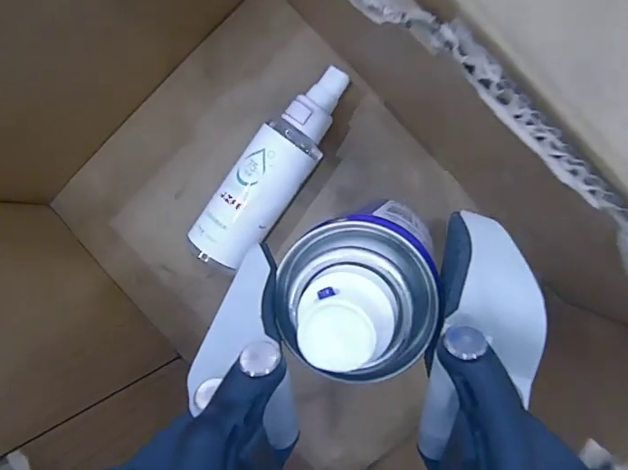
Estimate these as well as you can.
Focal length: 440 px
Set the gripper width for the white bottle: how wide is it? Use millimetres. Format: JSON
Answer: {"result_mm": 39}
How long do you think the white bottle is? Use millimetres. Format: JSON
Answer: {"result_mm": 142}
